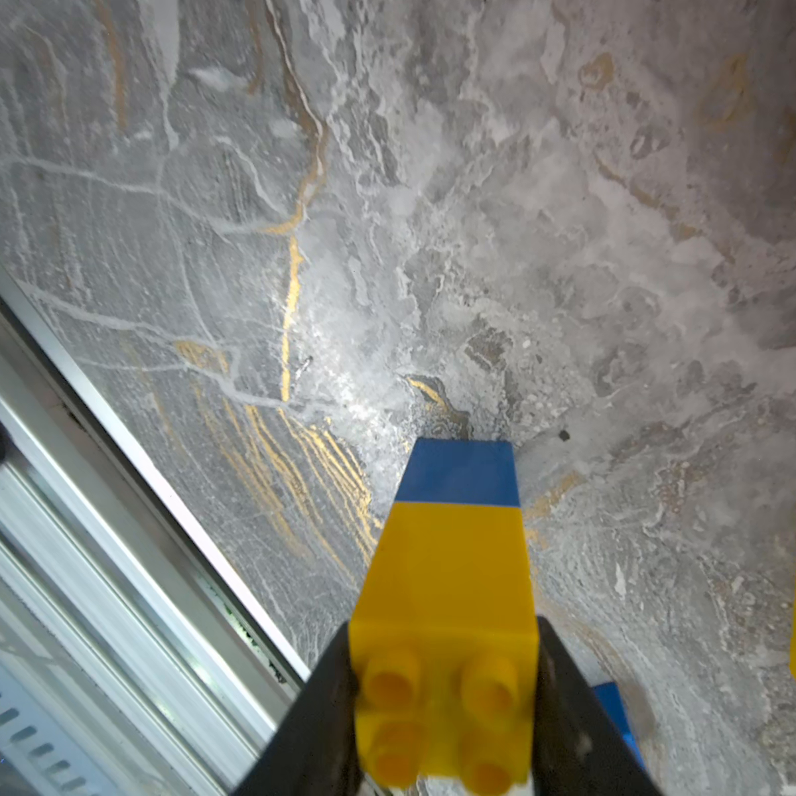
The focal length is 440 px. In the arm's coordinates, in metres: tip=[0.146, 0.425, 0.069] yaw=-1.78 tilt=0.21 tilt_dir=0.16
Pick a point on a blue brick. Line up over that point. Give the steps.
Blue brick: pixel (457, 471)
Going straight down, the gripper lands at: (452, 646)
Offset right in the picture ≈ -0.001 m
Offset up in the picture ≈ 0.020 m
Picture right, in the arm's axes = (cos(yaw), sin(yaw)) = (cos(-1.78), sin(-1.78)) = (-0.208, -0.978)
Picture up, in the arm's axes = (-sin(yaw), cos(yaw)) = (0.978, -0.208)
Move = offset right * picture right + offset up * picture up = -0.001 * (-0.208, -0.978) + 0.020 * (0.978, -0.208) = (0.020, -0.003) m
Target = tip + move = (0.146, 0.425) + (0.020, -0.003) = (0.166, 0.422) m
Length of the move = sqrt(0.020^2 + (-0.003)^2) = 0.02022 m
Lined up before the move (within 0.02 m)? 0.02022 >= 0.02, so no
